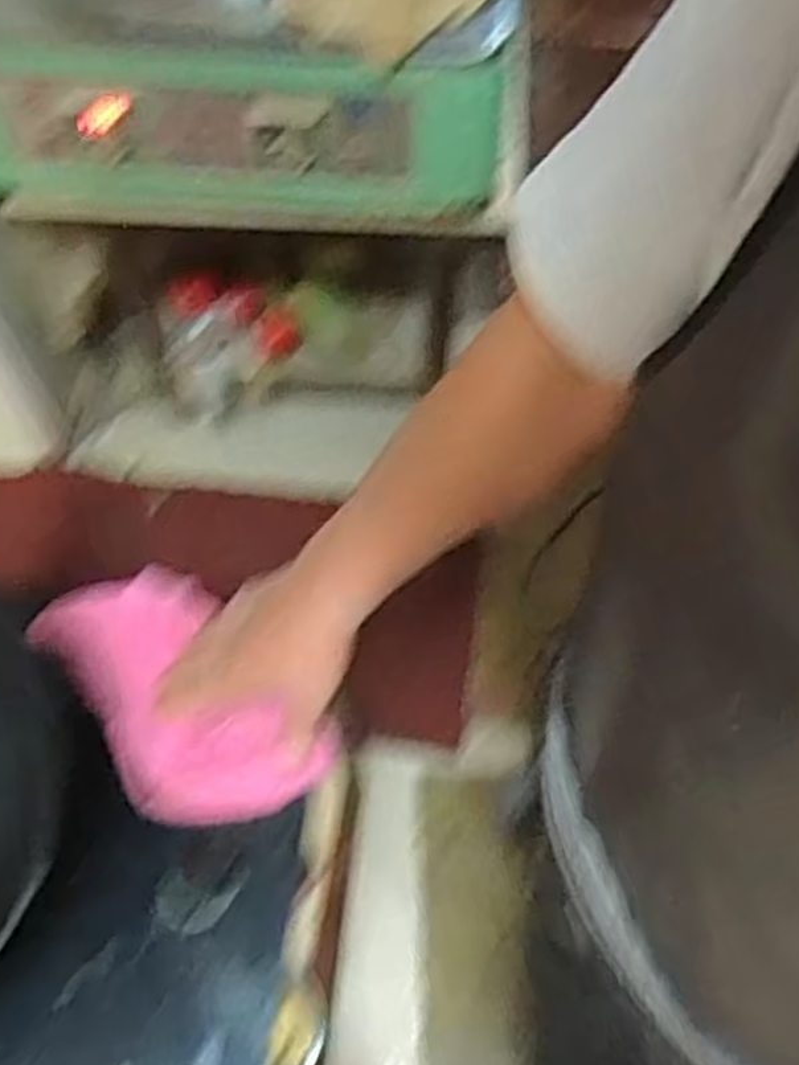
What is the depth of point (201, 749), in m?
0.682
